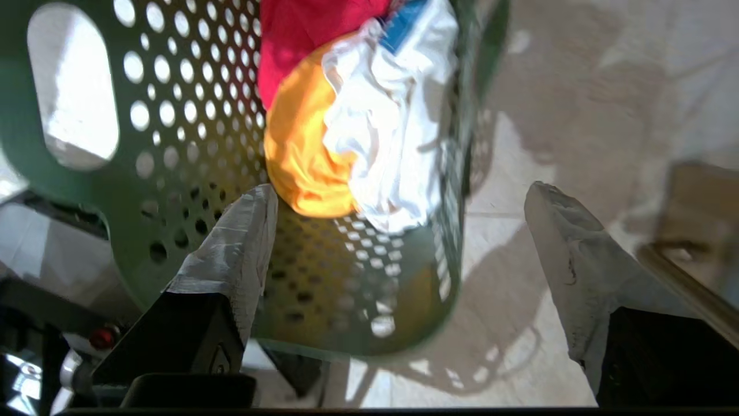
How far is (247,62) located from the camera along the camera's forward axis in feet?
1.499

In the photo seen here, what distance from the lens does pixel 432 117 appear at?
15.87 inches

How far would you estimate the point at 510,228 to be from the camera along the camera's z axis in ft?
1.822

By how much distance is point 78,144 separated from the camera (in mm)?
642

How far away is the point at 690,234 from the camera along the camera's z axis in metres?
0.477

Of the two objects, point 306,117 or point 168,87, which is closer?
point 168,87

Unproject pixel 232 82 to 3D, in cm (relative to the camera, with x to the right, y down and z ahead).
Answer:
(-16.4, -14.8, 43.3)

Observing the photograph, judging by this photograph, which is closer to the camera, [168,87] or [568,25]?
[168,87]

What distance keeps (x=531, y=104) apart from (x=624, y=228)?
0.225m

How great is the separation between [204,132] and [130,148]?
0.313 ft

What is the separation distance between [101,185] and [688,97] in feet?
2.181

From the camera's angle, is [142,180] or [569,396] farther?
[569,396]

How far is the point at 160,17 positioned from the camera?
0.320 metres

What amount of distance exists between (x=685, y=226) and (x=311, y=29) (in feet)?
1.773

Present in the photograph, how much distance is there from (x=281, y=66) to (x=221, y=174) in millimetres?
158

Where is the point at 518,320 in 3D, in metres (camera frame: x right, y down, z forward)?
(0.232, 0.179, 0.593)

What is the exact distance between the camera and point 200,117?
15.15 inches

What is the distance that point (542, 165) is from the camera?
1.713ft

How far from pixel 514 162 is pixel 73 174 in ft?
1.617

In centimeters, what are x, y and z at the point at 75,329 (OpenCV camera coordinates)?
(-31.2, 12.6, 38.7)

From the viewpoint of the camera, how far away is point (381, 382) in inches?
26.25
